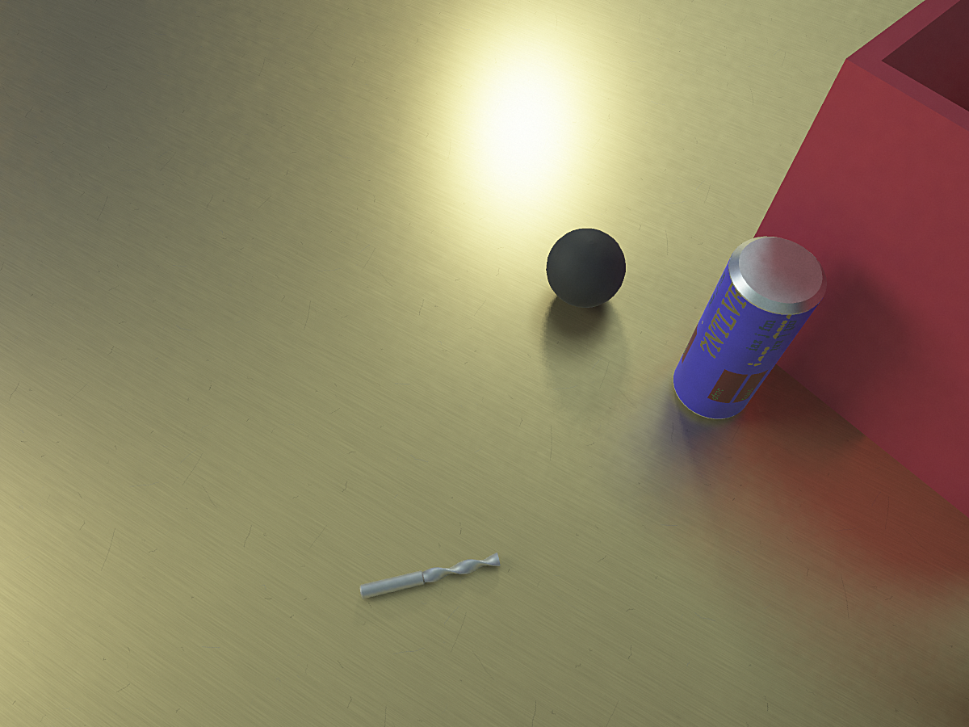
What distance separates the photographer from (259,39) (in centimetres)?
69.7

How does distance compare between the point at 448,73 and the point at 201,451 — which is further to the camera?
the point at 448,73

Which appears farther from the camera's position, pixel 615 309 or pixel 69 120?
pixel 69 120

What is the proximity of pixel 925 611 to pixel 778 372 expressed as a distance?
173 millimetres

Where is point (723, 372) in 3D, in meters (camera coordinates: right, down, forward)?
(0.146, 0.006, 0.454)

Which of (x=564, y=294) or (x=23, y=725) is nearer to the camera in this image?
(x=23, y=725)

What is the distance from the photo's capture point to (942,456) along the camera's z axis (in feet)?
1.515

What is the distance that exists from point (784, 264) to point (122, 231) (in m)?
0.479

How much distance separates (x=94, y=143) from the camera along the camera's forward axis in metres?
0.624

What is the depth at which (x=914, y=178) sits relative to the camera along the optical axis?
0.370 meters

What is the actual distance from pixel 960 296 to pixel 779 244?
9.4 centimetres

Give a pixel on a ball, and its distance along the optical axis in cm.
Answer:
(585, 267), 50.6 cm

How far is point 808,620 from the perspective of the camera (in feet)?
1.443

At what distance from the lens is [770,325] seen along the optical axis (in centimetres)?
40.4

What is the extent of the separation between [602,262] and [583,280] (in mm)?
18

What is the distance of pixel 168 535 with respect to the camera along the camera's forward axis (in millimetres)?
456

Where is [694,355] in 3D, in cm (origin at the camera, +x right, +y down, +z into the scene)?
(13.3, -0.5, 46.9)

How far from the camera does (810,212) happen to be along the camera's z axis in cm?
43.1
